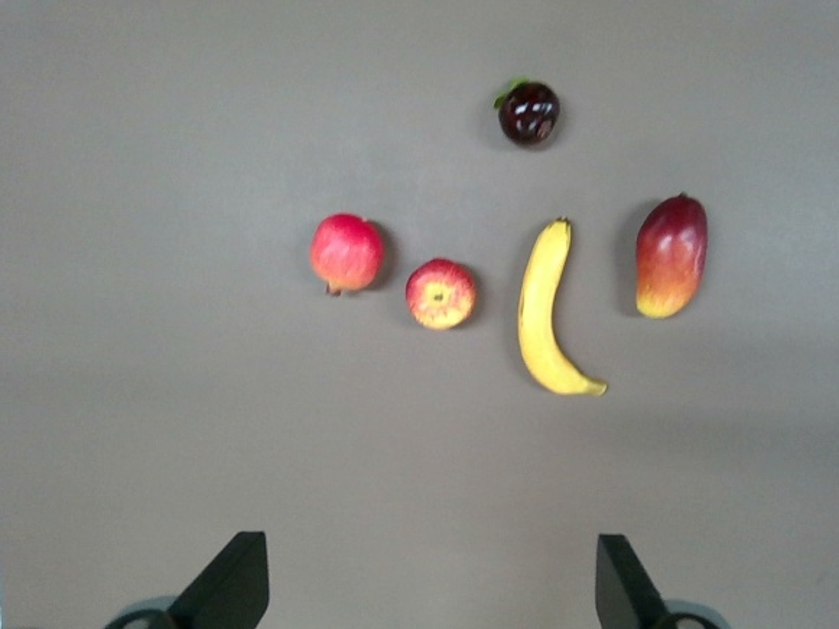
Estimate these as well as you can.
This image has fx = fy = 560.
how far should the hand go to the side and up or down to be in front of the banana at [542, 310]
(Unit: m) A rough figure will do. 0.09 right, then 0.07 up
Along the approach vector, what's the offset from the TCP to the banana at [542, 310], in m? A rough figure will do. 0.43
